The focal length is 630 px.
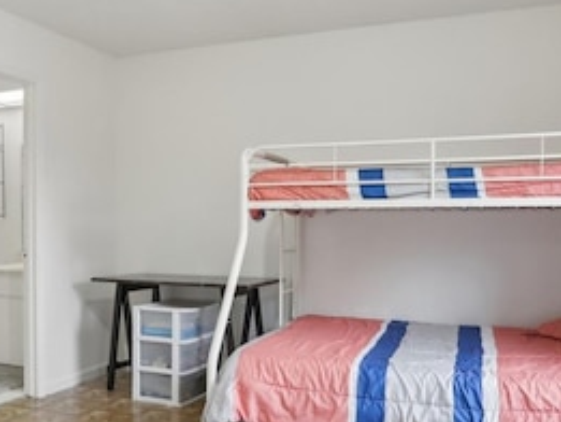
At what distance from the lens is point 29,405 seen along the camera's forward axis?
3.72 metres

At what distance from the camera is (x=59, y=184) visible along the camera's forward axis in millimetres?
4175

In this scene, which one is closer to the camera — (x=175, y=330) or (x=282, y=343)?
(x=282, y=343)

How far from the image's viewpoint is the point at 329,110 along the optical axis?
4348 mm

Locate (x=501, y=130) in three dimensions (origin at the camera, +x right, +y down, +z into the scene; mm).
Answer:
(1322, -484, 4055)

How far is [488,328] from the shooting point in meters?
3.81

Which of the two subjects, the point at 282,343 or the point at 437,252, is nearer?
the point at 282,343

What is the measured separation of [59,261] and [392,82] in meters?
2.50

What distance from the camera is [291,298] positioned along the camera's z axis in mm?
4326

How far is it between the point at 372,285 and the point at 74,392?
2.08 meters

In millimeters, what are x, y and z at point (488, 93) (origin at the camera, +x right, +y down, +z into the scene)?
(1251, -711, 4077)

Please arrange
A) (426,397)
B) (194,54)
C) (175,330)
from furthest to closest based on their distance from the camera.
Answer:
(194,54) → (175,330) → (426,397)

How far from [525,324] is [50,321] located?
2.96 m

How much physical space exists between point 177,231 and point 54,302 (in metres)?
1.05

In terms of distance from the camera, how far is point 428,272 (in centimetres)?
406

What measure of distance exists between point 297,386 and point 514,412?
0.89 meters

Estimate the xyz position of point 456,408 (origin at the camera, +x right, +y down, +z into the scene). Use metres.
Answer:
(0.71, 0.81, 2.68)

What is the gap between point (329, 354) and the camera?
2982 millimetres

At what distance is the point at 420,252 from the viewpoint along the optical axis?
160 inches

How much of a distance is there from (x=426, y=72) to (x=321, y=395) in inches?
90.1

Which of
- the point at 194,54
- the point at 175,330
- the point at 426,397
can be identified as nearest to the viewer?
the point at 426,397

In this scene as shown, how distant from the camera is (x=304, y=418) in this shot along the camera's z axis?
2.84 metres
